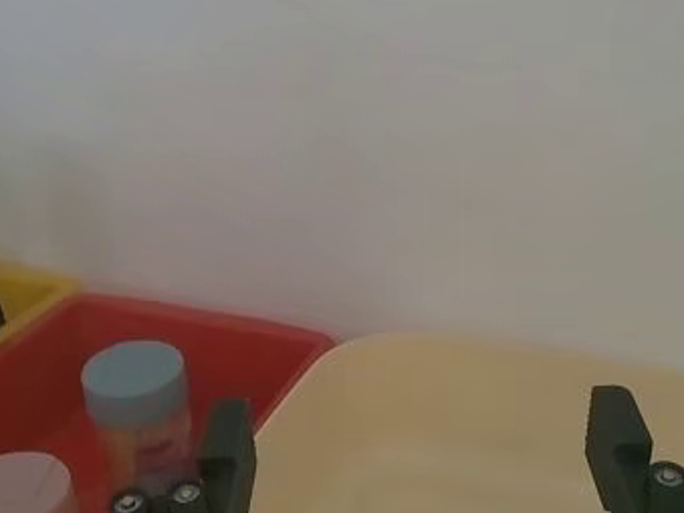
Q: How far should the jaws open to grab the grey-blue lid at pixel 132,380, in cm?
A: 4.7 cm
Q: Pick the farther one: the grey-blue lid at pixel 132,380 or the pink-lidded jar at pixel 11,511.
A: The grey-blue lid
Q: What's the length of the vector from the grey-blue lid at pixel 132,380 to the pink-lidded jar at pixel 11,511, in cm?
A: 9.2 cm
